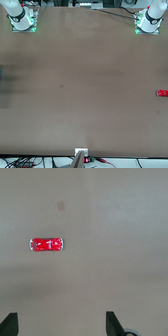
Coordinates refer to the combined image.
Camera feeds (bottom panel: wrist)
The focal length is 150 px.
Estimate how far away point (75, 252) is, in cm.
54.6
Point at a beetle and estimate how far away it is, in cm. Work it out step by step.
Pixel: (46, 244)
Edge pixels: (29, 244), (63, 244)
Apparent size = 63 - 29 = 34 px
Actual size: about 12.0 cm
Distance from the camera = focal length * actual size / apparent size = 150 * 12.0 / 34 = 52.9 cm
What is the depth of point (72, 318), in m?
0.595
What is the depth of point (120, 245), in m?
0.541
